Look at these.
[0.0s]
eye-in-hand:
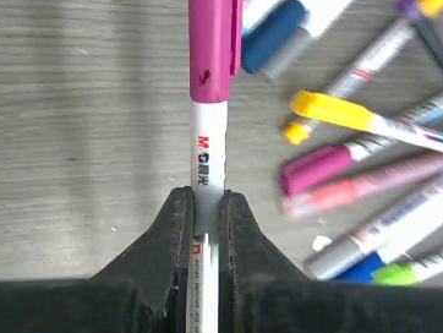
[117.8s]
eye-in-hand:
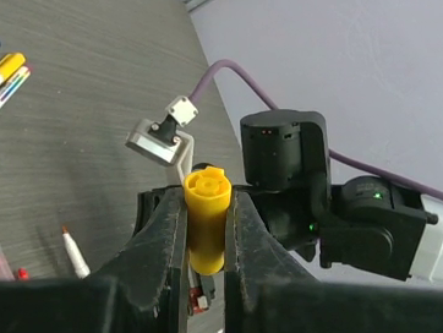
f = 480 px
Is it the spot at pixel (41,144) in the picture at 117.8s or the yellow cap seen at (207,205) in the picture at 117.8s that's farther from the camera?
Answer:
the spot at pixel (41,144) in the picture at 117.8s
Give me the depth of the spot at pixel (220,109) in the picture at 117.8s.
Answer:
approx. 842 mm
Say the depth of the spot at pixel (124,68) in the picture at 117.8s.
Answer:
approx. 604 mm
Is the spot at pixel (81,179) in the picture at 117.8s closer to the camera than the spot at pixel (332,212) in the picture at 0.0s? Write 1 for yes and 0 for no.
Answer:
0
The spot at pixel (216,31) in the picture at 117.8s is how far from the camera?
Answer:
approx. 931 mm
